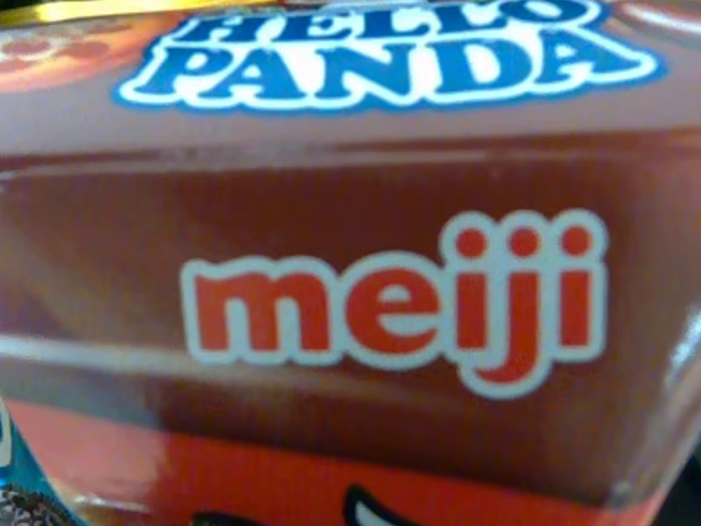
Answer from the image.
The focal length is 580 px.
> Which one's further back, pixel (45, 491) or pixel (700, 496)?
Pixel (700, 496).
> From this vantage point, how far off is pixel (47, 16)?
The camera is 12.7 centimeters from pixel (47, 16).
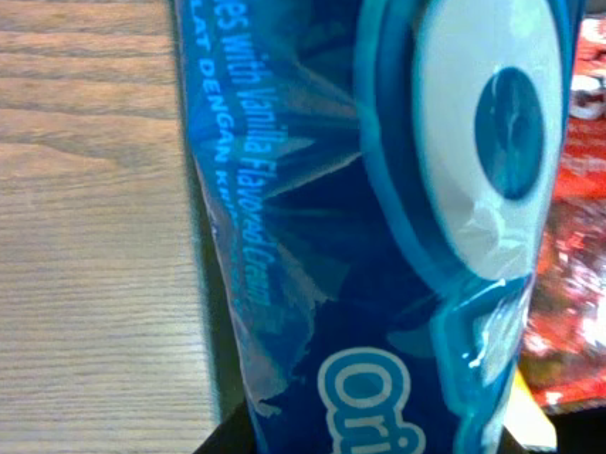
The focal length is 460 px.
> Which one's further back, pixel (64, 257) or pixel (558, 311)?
Pixel (64, 257).
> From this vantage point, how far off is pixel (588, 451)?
The camera is 17.9 centimeters from pixel (588, 451).
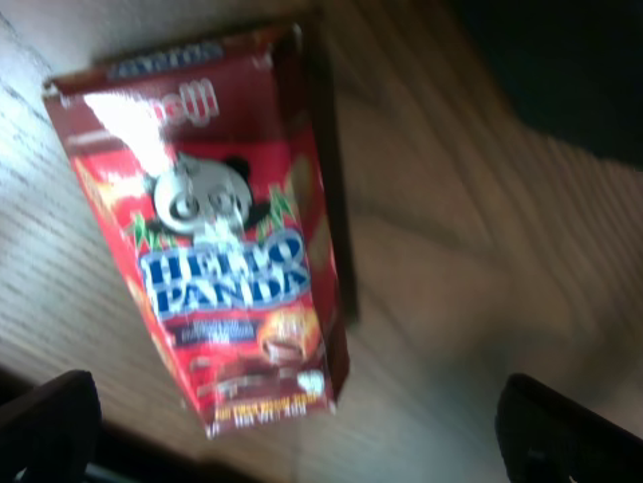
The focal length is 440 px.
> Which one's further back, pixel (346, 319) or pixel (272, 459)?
Pixel (272, 459).
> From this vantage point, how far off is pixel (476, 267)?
The camera is 22.2 centimeters from pixel (476, 267).
